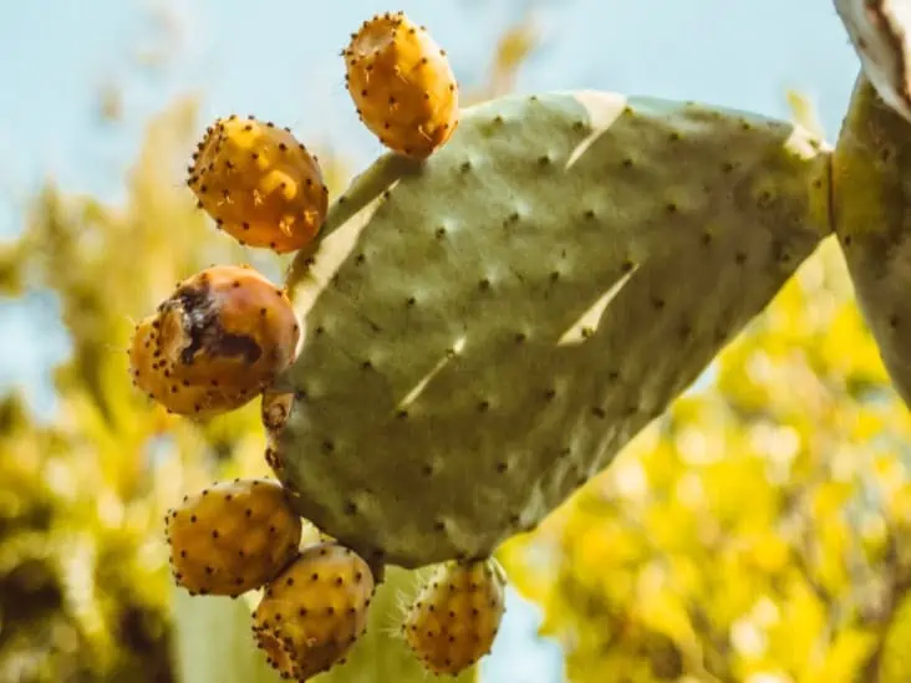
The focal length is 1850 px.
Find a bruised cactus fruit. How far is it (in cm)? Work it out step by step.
Position in the image: (214, 342)
Edges: (138, 387), (288, 299)
Apparent size = √((288 − 138)² + (387 − 299)²) = 174 px
True size ≈ 7.0 cm
Distance = focal length × true size ÷ apparent size = 1850 × 7.0 ÷ 174 = 74.4 cm
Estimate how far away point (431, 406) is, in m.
0.810
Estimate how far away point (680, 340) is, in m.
0.877
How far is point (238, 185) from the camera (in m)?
0.765
